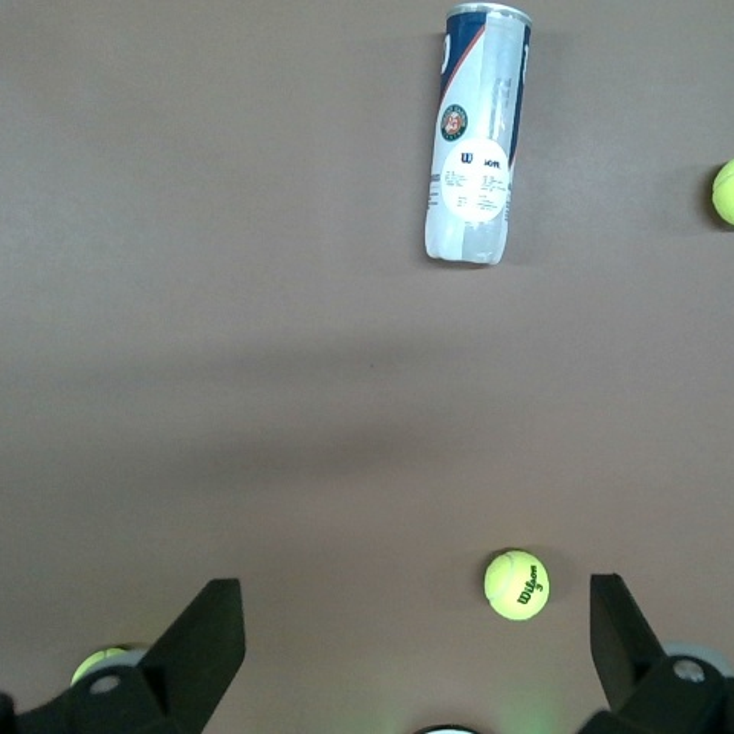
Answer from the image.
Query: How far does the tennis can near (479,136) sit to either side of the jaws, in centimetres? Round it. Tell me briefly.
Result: Around 3 centimeters right.
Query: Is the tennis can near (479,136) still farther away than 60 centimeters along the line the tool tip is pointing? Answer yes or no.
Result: no
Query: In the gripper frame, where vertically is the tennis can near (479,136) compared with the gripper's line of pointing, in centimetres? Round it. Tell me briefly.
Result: Go 22 centimeters up.
